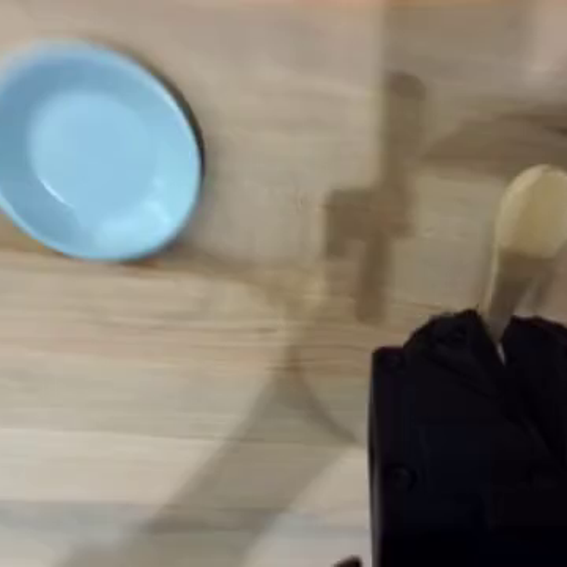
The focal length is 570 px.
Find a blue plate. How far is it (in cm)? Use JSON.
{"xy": [84, 140], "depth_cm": 21.8}
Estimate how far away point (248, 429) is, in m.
0.298
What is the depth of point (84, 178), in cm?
22.5
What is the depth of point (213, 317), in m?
0.266
